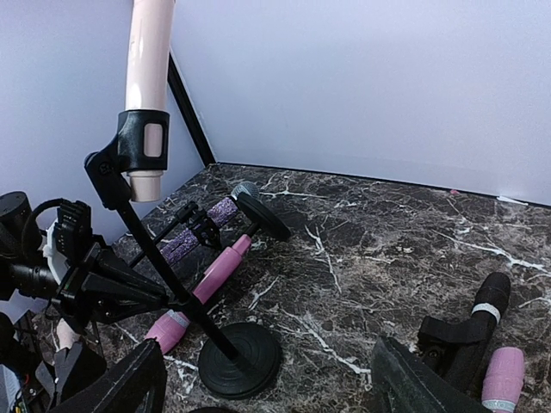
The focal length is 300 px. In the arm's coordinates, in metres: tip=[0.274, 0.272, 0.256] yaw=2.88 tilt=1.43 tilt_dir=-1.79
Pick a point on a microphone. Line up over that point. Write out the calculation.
Microphone: at (498, 383)
Where the gripper would land: below the image
Error right in the image ≈ 0.174 m
Error up in the image ≈ 0.015 m
Image right, in the arm's axes = (cos(yaw), sin(yaw)) = (cos(2.88), sin(2.88)) = (-0.966, 0.259)
Image up, in the arm's axes = (-sin(yaw), cos(yaw)) = (-0.259, -0.966)
Move = error right × image right + error up × image up = 0.174 × (-0.966, 0.259) + 0.015 × (-0.259, -0.966) = (-0.172, 0.031) m
New position = tip + move = (0.274, 0.272) + (-0.172, 0.031) = (0.102, 0.303) m
Length of the move = √((-0.172)² + 0.031²) = 0.175 m
Lined up already (within 0.02 m)? 0.175 ≥ 0.02, so no
